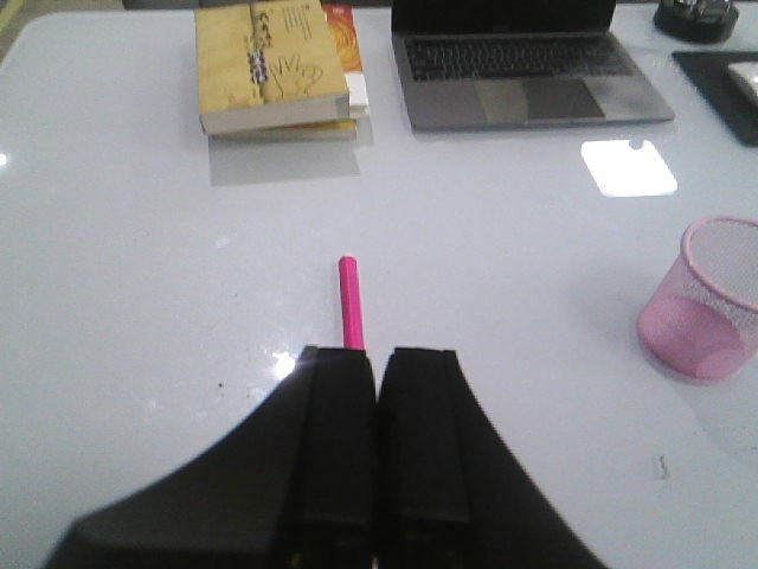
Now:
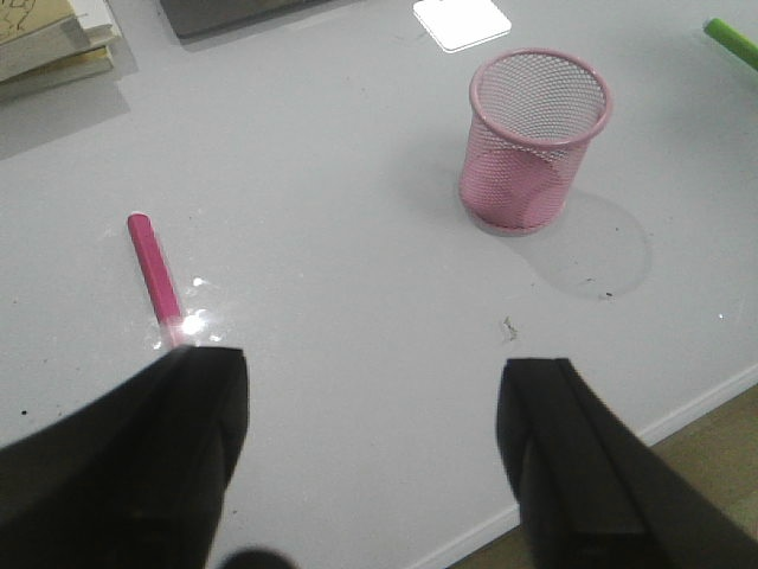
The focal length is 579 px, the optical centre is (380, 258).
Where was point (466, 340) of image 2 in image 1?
[615, 463]
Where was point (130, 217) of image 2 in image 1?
[344, 258]
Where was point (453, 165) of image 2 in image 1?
[633, 298]
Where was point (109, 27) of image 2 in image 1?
[364, 107]
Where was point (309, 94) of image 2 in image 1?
[512, 201]
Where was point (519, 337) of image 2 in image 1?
[670, 478]
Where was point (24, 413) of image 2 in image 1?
[220, 385]
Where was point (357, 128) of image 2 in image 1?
[548, 241]
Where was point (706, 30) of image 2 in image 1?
out of view
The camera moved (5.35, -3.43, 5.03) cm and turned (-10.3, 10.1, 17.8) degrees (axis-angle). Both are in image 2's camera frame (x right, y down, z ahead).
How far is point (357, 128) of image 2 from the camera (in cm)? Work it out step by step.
Same point in image 1: (548, 241)
Lens distortion: small
With the camera's turn undone = (548, 241) rotated by (10.3, -10.1, -17.8) degrees = (417, 104)
Disparity in x = 417 - 357 = 60 px
Pixels from centre = 417 - 380 = 37 px
Depth = (focal length * move right - pixels from centre * move ahead) / disparity = (579 * 5.35 - 37 * 5.03) / 60 = (3097.65 - 186.11) / 60 = 2911.54 / 60 = 48.5 cm
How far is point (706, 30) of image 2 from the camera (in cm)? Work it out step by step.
Same point in image 1: out of view, so can't triangulate
Depth by eye: about 54.5 cm
